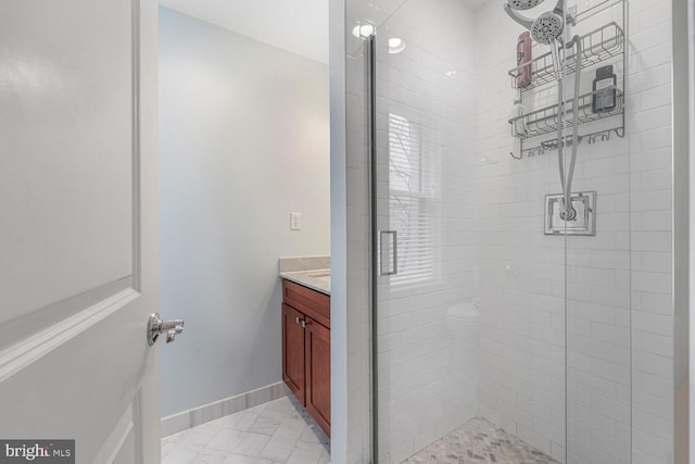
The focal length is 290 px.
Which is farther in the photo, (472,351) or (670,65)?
(472,351)

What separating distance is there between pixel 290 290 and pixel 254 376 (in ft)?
2.14

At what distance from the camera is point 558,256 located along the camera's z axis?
125 centimetres

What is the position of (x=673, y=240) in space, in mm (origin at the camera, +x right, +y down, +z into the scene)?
(1126, 30, 988)

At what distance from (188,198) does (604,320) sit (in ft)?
7.23

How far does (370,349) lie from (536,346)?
30.2 inches

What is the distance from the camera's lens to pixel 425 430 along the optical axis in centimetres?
140

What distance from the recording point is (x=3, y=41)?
0.25 m

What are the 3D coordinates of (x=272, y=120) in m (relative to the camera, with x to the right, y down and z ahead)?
(-0.55, -0.82, 2.09)

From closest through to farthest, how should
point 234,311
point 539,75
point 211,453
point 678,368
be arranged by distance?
point 678,368, point 539,75, point 211,453, point 234,311

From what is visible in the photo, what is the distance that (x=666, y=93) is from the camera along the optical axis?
3.32 feet

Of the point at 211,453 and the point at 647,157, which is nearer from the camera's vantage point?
the point at 647,157

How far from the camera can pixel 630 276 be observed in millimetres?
1100

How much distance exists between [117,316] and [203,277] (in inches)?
58.6

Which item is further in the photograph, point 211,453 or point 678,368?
point 211,453

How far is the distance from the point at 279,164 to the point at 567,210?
5.74 feet

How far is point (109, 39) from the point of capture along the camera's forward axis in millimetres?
455

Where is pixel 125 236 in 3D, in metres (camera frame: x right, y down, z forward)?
(-0.40, 0.01, 0.52)

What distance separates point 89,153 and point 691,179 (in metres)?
1.58

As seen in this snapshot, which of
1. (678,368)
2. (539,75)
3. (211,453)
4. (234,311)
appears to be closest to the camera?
(678,368)

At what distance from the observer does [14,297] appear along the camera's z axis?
0.84ft

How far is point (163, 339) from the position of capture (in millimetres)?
1590

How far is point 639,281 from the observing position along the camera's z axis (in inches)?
42.6
